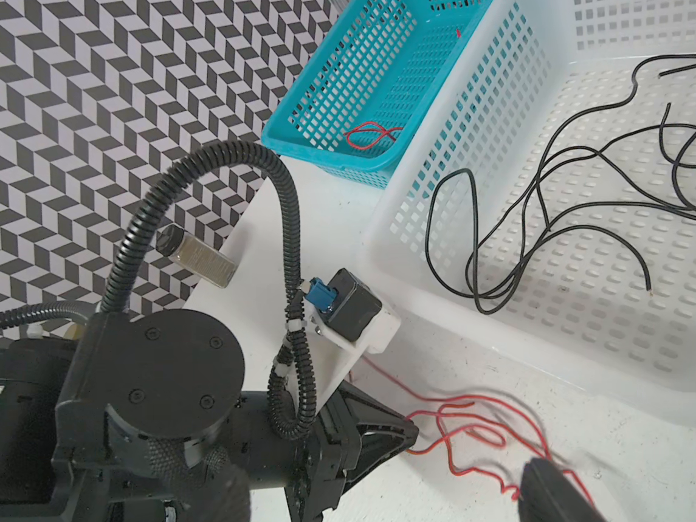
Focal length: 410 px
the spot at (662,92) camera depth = 36.0 cm.
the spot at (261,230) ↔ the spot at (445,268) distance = 34.8 cm.
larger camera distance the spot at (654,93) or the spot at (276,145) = The spot at (276,145).
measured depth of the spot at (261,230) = 64.9 cm.
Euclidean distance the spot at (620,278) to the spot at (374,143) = 35.3 cm.
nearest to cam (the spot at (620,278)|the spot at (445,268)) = The spot at (620,278).
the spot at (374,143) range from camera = 57.2 cm.
